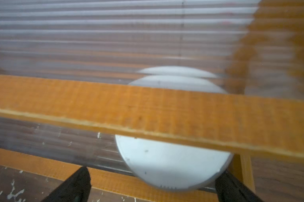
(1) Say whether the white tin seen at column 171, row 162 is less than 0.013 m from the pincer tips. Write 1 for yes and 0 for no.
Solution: 0
